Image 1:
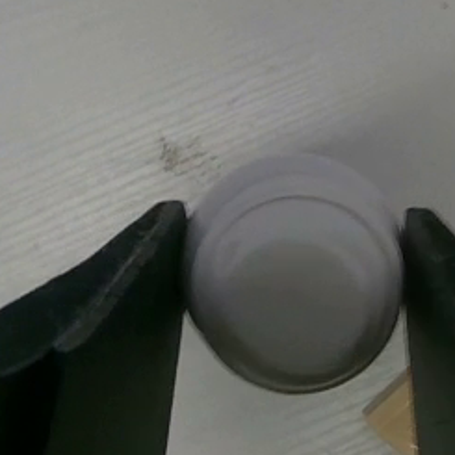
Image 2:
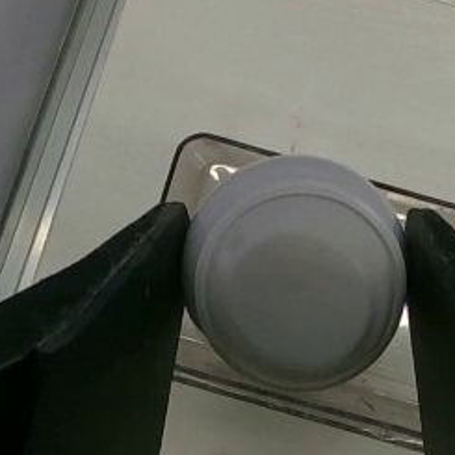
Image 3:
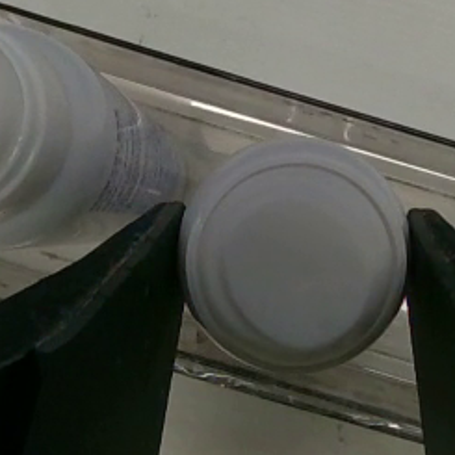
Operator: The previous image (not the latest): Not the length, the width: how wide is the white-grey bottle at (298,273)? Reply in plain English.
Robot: The white-grey bottle at (298,273): about 0.036 meters.
